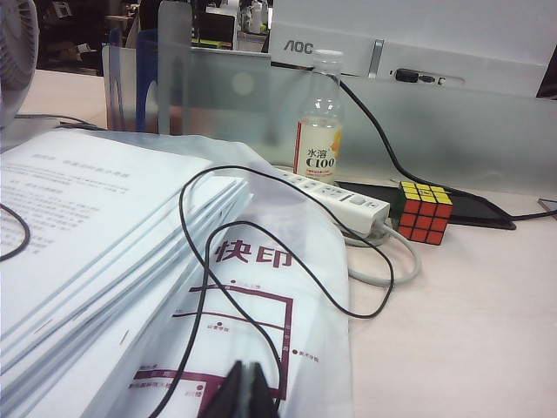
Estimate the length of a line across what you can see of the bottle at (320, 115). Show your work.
True span ≈ 6.0 cm
Opposite edges: (298, 113), (341, 118)
Apparent span = √((341 - 298)² + (118 - 113)²) = 43 px
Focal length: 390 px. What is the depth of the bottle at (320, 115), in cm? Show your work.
Distance from the camera = focal length · true span / apparent span = 390 · 6.0 / 43 = 54.4 cm
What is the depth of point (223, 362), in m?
0.263
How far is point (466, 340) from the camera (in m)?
0.353
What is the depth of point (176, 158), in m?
0.433
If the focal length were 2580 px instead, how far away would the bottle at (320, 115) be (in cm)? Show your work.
Distance from the camera = focal length · true span / apparent span = 2580 · 6.0 / 43 = 360.0 cm
